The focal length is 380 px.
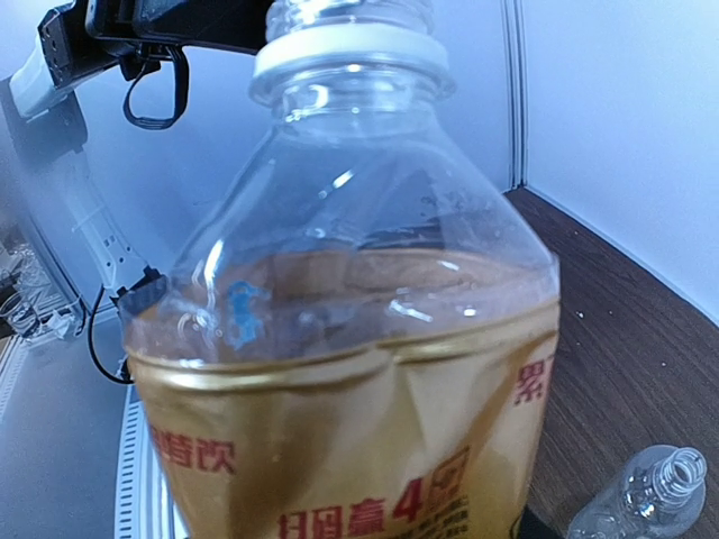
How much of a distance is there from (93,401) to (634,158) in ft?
3.101

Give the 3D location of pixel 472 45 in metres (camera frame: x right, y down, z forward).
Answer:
(0.211, -0.435, 0.641)

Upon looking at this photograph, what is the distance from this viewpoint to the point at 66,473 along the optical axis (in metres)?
0.362

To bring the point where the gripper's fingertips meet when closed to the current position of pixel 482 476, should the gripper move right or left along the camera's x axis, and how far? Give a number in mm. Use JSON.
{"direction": "right", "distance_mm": 17}

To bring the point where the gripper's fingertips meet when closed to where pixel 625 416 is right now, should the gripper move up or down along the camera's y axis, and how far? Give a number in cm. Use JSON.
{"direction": "down", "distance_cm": 11.2}

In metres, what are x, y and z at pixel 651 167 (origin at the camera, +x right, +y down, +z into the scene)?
(0.447, -0.155, 0.466)

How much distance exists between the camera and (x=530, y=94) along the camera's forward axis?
689 millimetres

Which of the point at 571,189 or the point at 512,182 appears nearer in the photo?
the point at 571,189

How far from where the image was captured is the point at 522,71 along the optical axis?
67.2 cm

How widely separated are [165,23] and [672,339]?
1.945 ft

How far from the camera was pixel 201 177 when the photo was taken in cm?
61.3

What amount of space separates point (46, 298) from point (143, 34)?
38.25 inches

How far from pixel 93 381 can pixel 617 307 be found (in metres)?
0.824

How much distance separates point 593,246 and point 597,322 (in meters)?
0.189

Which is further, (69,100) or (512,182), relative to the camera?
(512,182)

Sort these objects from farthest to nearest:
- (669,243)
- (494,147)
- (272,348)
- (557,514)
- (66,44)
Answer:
(494,147) > (669,243) > (557,514) > (66,44) > (272,348)

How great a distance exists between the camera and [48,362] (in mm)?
554

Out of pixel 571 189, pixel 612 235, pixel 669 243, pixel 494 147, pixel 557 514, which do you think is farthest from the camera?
pixel 494 147

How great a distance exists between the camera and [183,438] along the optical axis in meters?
0.045

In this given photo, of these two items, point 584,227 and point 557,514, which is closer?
point 557,514

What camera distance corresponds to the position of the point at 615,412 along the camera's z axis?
0.342 meters

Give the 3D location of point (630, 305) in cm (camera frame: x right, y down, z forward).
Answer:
(38.5, 5.6, 45.8)

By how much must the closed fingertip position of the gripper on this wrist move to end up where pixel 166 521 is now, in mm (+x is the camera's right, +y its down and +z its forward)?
(-221, 227, 225)

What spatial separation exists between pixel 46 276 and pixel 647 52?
1121mm

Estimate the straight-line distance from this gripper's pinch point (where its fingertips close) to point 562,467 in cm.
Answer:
33.0

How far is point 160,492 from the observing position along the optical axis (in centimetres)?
34.7

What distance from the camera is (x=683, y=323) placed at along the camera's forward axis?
1.332ft
